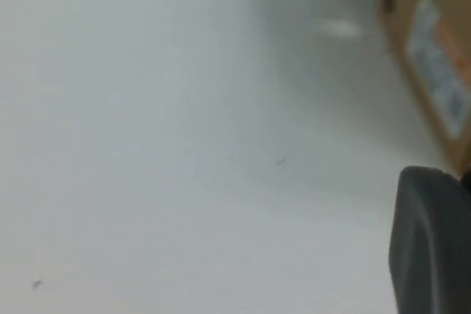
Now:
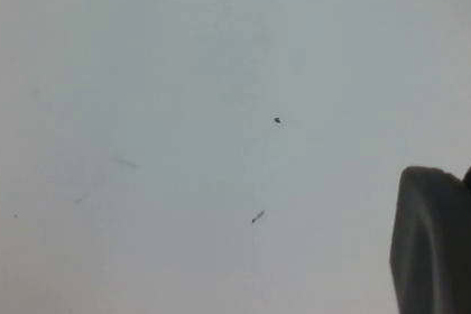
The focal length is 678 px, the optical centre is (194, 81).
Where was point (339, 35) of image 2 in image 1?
[87, 196]
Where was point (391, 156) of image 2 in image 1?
out of view
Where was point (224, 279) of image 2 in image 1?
out of view
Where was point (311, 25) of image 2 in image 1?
[62, 187]
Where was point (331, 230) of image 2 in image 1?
out of view
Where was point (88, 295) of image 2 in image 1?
out of view
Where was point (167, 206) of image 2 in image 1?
out of view
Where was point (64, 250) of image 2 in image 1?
out of view
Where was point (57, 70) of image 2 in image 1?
out of view
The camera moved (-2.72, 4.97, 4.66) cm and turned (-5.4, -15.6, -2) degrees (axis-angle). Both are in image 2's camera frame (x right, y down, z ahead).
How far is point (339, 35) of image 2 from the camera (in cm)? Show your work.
Match in image 1: (87, 196)
Lens distortion: small
With the camera's turn undone = (87, 196) rotated by (5.4, 15.6, 2) degrees = (270, 130)
Parallax in y = 130 - 35 = 95 px
Pixels from centre = 130 - 81 = 49 px
Depth = (focal length · move down - pixels from centre · move ahead) / parallax = (678 · 4.97 - 49 · 4.66) / 95 = (3369.66 - 228.34) / 95 = 3141.32 / 95 = 33.1 cm
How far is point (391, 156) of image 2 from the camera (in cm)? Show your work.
Match in image 1: out of view, so can't triangulate
Depth by eye ≈ 27.7 cm
